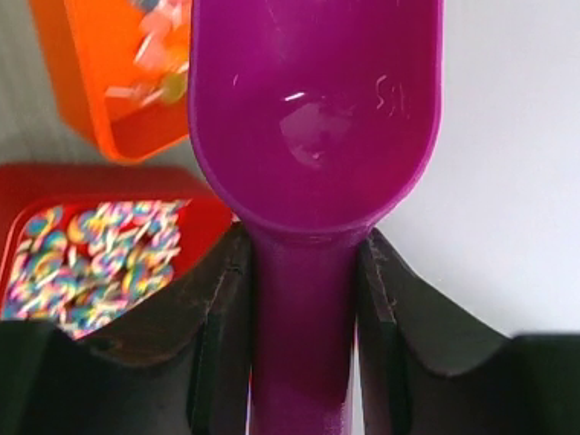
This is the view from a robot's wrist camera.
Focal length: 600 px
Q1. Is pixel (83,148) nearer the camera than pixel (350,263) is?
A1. nope

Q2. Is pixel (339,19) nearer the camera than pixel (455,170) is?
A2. yep

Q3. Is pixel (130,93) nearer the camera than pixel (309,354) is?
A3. nope

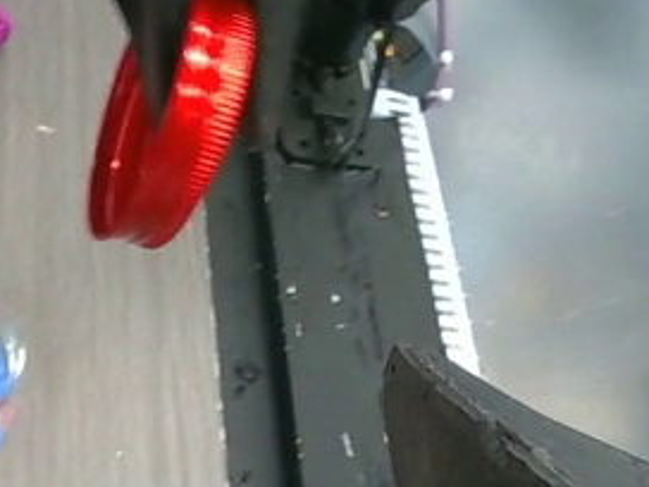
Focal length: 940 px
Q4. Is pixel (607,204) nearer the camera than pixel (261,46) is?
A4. nope

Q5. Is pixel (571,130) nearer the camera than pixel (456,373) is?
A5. nope

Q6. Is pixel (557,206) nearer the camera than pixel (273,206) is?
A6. nope

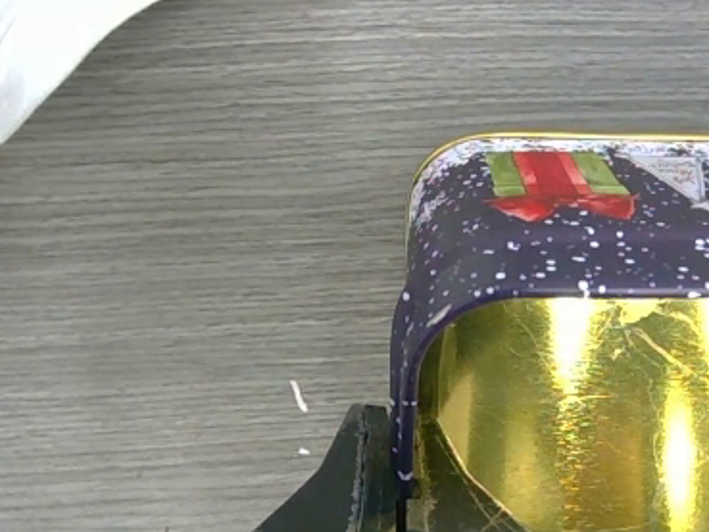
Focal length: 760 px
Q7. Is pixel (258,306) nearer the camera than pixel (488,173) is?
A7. nope

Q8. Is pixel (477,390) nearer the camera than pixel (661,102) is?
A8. yep

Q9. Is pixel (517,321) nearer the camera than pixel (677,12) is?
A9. yep

